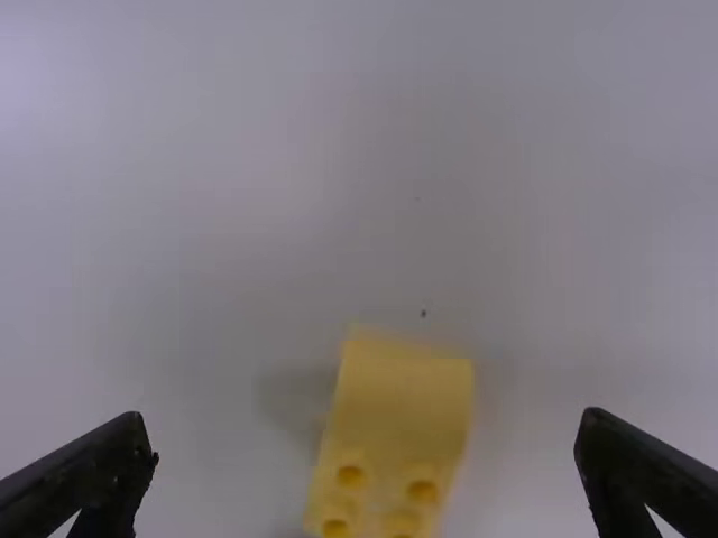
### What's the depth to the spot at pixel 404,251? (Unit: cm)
10.3

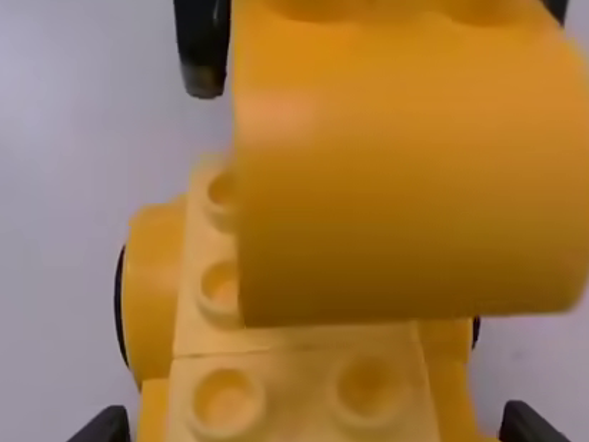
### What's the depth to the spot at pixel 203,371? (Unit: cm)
6.6

